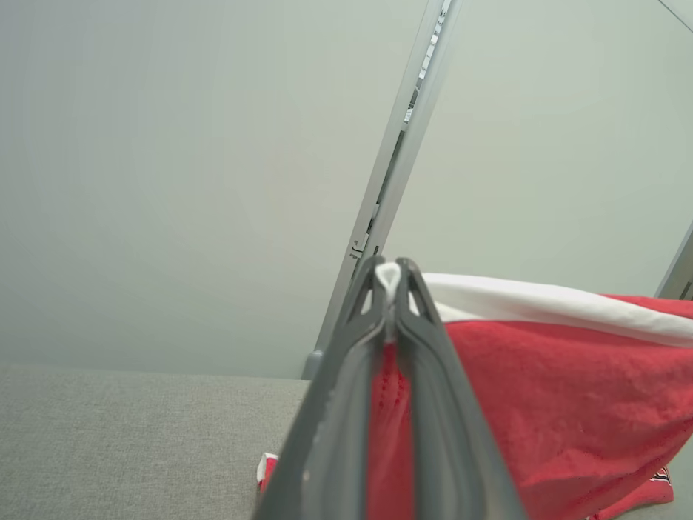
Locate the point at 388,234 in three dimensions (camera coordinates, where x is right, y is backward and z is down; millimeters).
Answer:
(87, -724, -52)

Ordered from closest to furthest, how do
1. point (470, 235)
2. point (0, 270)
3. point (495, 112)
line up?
point (0, 270) → point (495, 112) → point (470, 235)

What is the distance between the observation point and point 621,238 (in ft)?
3.046

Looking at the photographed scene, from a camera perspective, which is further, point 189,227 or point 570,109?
point 570,109

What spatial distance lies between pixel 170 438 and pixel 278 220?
393 mm

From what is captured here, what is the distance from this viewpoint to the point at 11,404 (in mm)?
327

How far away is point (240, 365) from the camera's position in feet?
2.370

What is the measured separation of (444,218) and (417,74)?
288mm

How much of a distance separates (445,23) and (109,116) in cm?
57.7

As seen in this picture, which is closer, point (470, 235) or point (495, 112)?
point (495, 112)

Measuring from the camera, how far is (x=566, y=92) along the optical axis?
0.741 m

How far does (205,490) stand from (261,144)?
1.596 ft

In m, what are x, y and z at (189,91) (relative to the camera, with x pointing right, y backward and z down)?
(-0.236, -0.552, -0.255)

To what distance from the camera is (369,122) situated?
2.113 ft

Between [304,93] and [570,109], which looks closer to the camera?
[304,93]

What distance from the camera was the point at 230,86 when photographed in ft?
1.854

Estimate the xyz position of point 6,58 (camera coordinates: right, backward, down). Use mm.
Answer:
(-451, -479, -266)

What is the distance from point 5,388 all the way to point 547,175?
95.8 centimetres

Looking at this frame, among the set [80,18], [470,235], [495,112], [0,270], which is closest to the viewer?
[80,18]

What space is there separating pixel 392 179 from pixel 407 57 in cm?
21.9

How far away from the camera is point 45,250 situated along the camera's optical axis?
0.568 metres

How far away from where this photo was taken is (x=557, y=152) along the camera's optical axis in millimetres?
783

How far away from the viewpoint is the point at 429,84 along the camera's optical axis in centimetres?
65.4
